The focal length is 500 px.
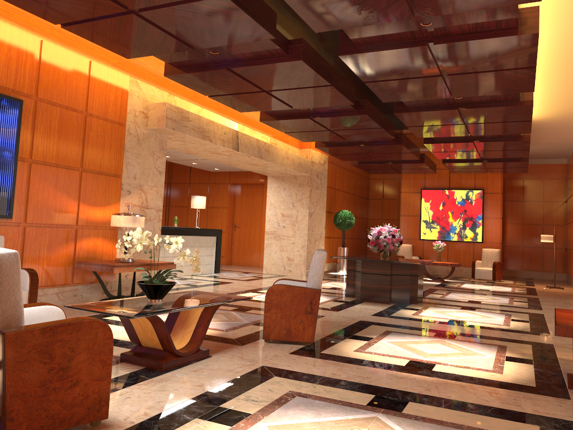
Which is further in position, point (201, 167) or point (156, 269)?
point (201, 167)

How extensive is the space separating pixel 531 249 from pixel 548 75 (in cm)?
1005

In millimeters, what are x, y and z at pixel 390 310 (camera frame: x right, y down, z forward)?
(1635, 1805, 7768)

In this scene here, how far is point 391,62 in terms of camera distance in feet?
20.1

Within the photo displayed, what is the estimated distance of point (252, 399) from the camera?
3313mm

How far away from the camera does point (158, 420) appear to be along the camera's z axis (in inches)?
113

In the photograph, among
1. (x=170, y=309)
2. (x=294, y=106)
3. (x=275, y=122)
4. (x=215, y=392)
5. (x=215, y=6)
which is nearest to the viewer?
(x=215, y=392)

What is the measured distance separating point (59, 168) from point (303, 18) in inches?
152

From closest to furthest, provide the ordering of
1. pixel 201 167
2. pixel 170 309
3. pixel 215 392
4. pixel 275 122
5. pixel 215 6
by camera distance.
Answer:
pixel 215 392 → pixel 170 309 → pixel 215 6 → pixel 275 122 → pixel 201 167

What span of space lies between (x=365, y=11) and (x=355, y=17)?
15 cm

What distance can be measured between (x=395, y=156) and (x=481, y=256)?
536cm

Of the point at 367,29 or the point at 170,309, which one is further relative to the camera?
the point at 367,29

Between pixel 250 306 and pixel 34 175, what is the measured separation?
3484 millimetres

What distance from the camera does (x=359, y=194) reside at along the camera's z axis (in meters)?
18.8

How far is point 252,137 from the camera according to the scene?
1068cm

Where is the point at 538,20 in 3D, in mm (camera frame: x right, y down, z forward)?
(2579, -1787, 5073)

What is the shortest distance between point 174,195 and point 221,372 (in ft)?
45.0

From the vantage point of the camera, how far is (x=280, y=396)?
134 inches

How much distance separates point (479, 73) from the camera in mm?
6358

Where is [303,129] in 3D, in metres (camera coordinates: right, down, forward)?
(0.35, -1.36, 10.26)

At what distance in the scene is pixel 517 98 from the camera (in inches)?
303

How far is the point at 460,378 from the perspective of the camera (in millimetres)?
4065

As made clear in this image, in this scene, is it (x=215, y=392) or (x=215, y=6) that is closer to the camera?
(x=215, y=392)
